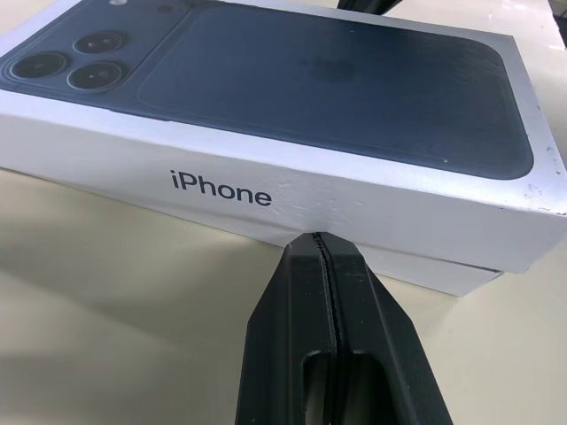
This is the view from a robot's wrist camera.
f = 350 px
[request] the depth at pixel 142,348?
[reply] 9 centimeters
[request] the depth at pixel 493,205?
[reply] 8 centimeters
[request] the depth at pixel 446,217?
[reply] 8 centimeters
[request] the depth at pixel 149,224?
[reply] 12 centimeters
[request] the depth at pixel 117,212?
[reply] 12 centimeters
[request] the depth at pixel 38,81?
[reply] 10 centimeters
